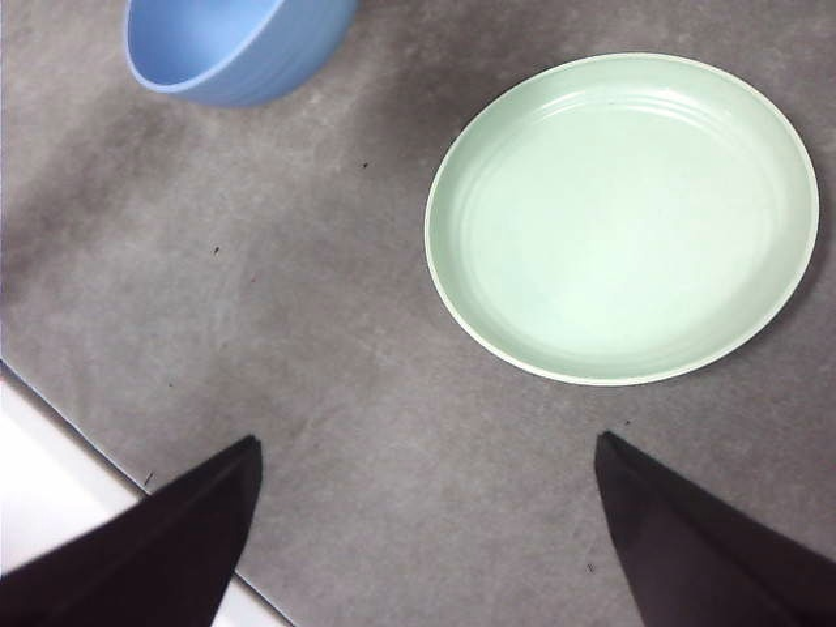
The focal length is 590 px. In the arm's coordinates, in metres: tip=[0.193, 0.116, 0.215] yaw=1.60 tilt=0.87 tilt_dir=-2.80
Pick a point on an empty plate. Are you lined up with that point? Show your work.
Empty plate: at (625, 216)
Where the gripper would land, going straight down: (561, 537)
Gap right in the image ~ 0.052 m
Gap up in the image ~ 0.169 m
Image right, in the arm's axes = (cos(yaw), sin(yaw)) = (cos(1.60), sin(1.60)) = (-0.029, 1.000)
Image up, in the arm's axes = (-sin(yaw), cos(yaw)) = (-1.000, -0.029)
Move = gap right * image right + gap up * image up = 0.052 * (-0.029, 1.000) + 0.169 * (-1.000, -0.029) = (-0.171, 0.047) m
Goal = tip + move = (0.193, 0.116) + (-0.171, 0.047) = (0.022, 0.163) m
Length of the move = sqrt((-0.171)**2 + 0.047**2) = 0.177 m
Lined up (within 0.02 m)? 0.177 >= 0.02, so no
